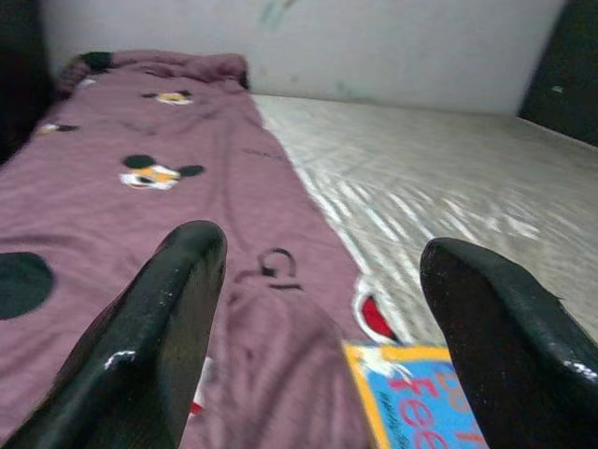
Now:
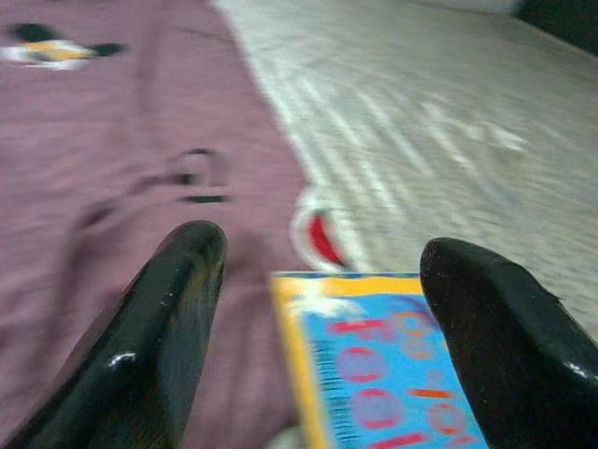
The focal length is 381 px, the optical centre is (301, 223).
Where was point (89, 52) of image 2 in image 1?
[178, 174]
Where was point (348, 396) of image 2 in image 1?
[409, 435]
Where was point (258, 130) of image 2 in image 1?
[316, 231]
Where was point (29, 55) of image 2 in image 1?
[137, 179]
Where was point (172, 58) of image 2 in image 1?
[241, 175]
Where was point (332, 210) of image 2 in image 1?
[379, 293]
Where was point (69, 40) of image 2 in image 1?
[163, 165]
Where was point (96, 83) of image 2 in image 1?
[190, 198]
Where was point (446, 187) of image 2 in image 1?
hidden
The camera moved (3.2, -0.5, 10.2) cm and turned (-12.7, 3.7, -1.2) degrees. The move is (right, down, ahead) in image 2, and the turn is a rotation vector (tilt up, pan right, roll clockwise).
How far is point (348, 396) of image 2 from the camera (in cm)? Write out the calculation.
Match in image 1: (409, 435)
Lens distortion: small
With the camera's turn undone = (409, 435) rotated by (12.7, -3.7, 1.2) degrees = (371, 335)
Disparity in y = 335 - 396 = -61 px
Pixels from centre = 335 - 223 = 112 px
Depth = (focal length * move down - pixels from centre * move ahead) / disparity = (381 * (-0.5) - 112 * 10.2) / (-61) = (-190.5 - 1142.4) / (-61) = -1332.9 / (-61) = 21.9 cm
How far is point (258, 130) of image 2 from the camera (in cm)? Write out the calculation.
Match in image 1: (316, 231)
Lens distortion: small
With the camera's turn undone = (316, 231) rotated by (12.7, -3.7, 1.2) degrees = (292, 146)
Disparity in x = 292 - 258 = 34 px
Pixels from centre = 292 - 301 = -9 px
Depth = (focal length * move right - pixels from centre * move ahead) / disparity = (381 * 3.2 - (-9) * 10.2) / 34 = (1219.2 - (-91.8)) / 34 = 1311 / 34 = 38.6 cm
